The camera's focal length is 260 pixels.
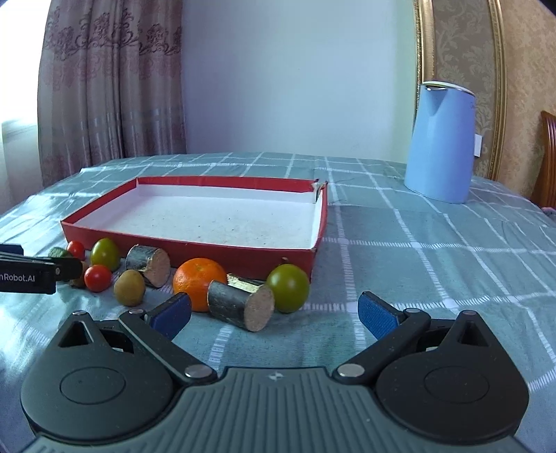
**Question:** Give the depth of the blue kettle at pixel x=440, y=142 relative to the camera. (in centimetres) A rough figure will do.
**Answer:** 39

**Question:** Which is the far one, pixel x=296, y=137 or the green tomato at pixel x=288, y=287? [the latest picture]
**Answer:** pixel x=296, y=137

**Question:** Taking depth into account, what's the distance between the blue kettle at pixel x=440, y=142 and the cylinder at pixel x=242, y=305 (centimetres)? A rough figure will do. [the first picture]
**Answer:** 46

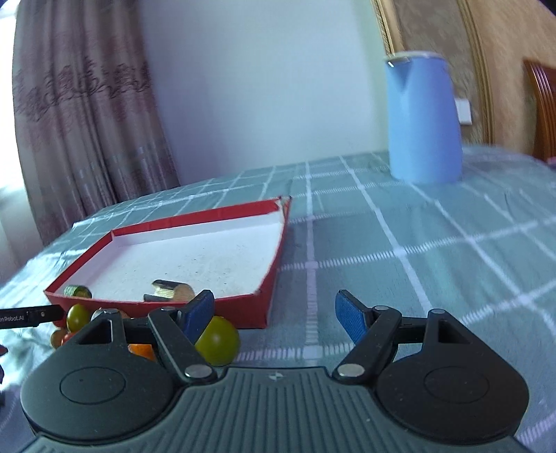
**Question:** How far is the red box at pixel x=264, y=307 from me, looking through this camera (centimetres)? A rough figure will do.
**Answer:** 19

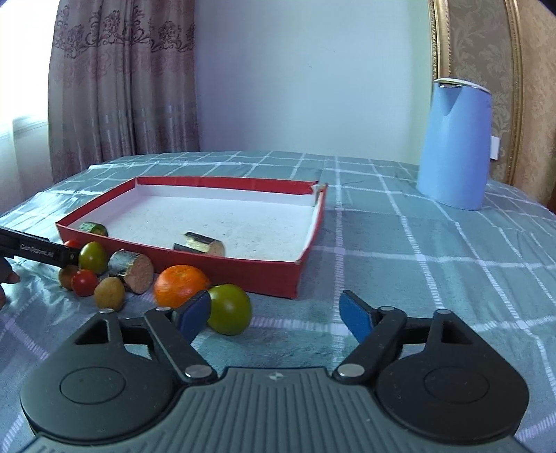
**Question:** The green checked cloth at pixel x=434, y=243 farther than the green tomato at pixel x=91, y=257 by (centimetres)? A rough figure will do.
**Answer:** 6

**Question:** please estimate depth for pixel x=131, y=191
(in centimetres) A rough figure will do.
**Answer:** 39

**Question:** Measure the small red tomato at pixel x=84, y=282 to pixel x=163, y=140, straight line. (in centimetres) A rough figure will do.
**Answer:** 130

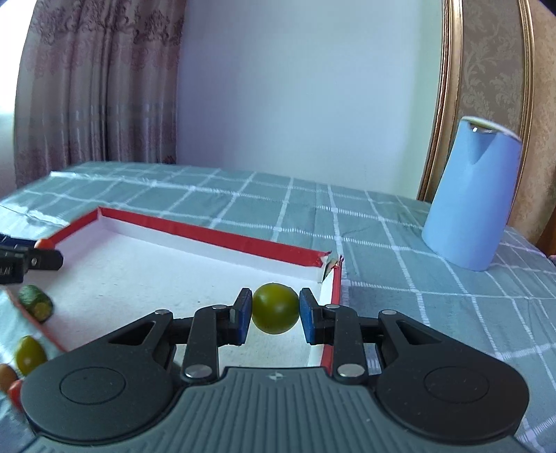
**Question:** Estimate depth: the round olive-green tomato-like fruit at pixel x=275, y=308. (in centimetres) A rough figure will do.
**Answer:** 13

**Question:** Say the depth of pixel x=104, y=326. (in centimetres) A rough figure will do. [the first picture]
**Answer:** 7

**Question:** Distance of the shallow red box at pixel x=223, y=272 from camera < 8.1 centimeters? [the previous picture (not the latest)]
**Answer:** no

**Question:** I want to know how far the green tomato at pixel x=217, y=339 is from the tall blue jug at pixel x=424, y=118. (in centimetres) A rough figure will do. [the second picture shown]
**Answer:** 42

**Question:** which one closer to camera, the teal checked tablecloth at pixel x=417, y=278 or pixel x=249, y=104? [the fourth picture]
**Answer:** teal checked tablecloth at pixel x=417, y=278

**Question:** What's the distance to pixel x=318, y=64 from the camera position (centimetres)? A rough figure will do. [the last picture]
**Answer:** 89

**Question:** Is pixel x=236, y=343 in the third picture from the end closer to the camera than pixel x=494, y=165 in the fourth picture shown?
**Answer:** yes

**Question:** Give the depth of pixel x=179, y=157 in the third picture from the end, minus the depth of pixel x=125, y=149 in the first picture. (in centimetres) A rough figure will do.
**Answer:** 33

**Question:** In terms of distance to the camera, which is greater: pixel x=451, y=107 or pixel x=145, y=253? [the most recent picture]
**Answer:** pixel x=451, y=107

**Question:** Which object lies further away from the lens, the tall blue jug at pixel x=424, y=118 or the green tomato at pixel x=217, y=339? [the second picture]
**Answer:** tall blue jug

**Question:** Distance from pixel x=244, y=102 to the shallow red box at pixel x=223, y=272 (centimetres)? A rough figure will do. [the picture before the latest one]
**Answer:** 124

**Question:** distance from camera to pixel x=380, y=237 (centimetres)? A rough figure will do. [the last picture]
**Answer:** 39

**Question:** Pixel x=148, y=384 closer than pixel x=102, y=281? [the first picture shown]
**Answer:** yes

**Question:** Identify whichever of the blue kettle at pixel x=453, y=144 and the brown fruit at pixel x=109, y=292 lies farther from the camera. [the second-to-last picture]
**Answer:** blue kettle

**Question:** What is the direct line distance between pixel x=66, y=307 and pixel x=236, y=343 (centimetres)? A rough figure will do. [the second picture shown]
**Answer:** 24

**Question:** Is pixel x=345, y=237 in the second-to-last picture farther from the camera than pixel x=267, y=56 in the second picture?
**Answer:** no

